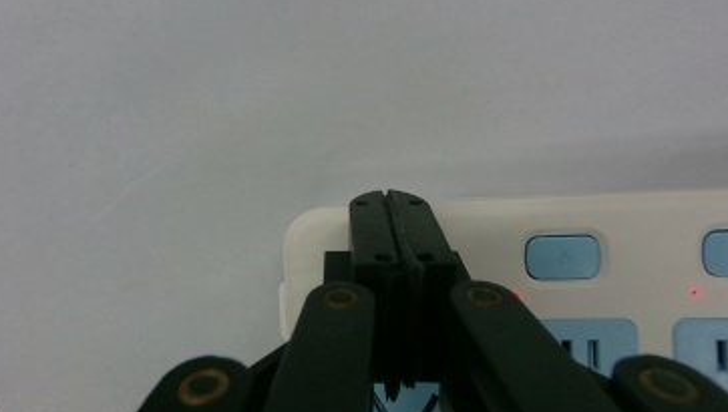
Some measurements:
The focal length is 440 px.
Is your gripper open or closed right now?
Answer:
My gripper is closed, with its two fingertips together.
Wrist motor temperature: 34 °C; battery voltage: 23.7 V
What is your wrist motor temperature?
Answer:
34 °C
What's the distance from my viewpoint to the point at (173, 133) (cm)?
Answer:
roughly 15.6 cm
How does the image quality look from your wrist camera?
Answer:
The image is a little soft and grainy, with dull, even lighting.
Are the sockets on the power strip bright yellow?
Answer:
No, the sockets on the power strip are blue.
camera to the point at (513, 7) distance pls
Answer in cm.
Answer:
roughly 14.1 cm
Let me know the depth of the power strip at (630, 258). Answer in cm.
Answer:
roughly 11.1 cm
